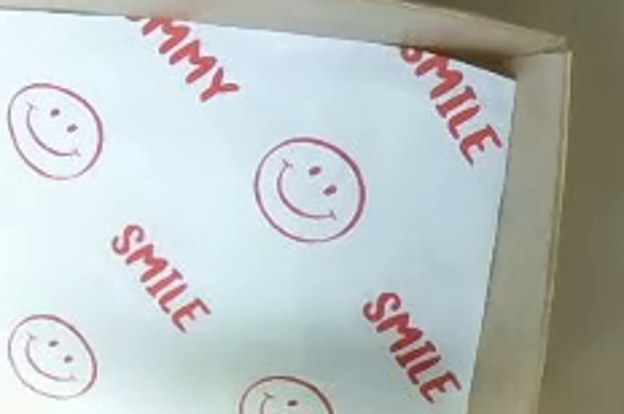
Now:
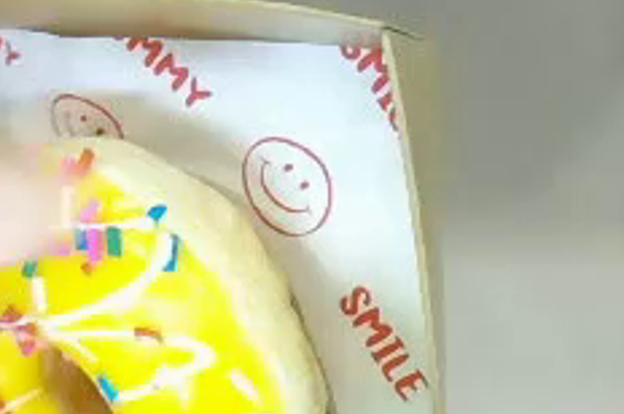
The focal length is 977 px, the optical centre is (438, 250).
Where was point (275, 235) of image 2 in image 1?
moved
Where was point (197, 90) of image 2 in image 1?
moved
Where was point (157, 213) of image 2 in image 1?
moved
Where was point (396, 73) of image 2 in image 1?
moved
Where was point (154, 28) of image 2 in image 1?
moved
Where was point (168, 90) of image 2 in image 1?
moved
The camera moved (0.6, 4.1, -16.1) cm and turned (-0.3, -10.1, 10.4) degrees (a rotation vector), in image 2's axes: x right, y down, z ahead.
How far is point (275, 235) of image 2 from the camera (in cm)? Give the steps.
Match in image 1: it moved, so can't triangulate
Depth by eye ~ 15.0 cm
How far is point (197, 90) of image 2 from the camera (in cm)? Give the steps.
Match in image 1: it moved, so can't triangulate
Depth by eye ~ 14.6 cm
